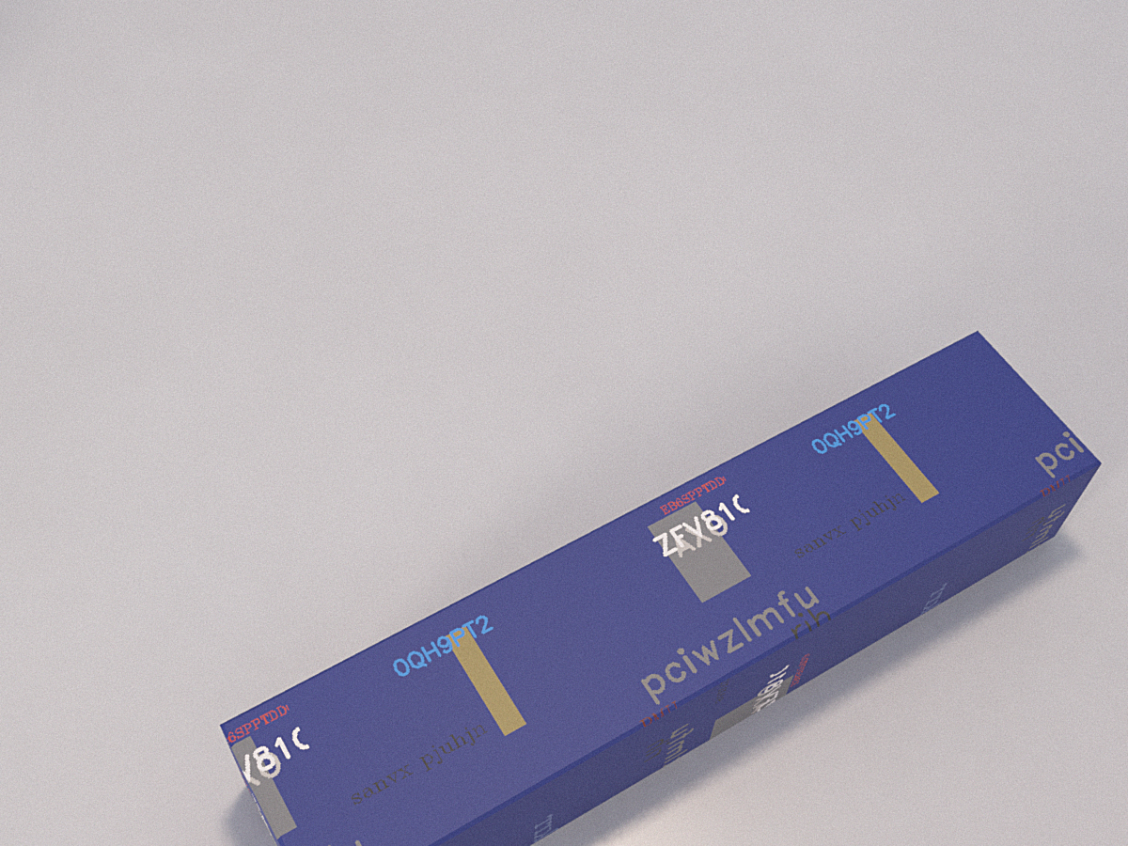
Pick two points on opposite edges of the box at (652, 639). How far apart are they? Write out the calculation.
True size ≈ 19.3 cm
Opposite edges: (273, 837), (1066, 425)
Size in the image = √((1066 − 273)² + (837 − 425)²) = 894 px
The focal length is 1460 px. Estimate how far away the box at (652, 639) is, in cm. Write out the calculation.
Distance from the camera = focal length × true size ÷ size in the image = 1460 × 19.3 ÷ 894 = 31.5 cm
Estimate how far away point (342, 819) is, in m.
0.28
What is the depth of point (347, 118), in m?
0.42
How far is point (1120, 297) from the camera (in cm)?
39.6
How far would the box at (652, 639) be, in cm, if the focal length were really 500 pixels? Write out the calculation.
Distance from the camera = focal length × true size ÷ size in the image = 500 × 19.3 ÷ 894 = 10.8 cm
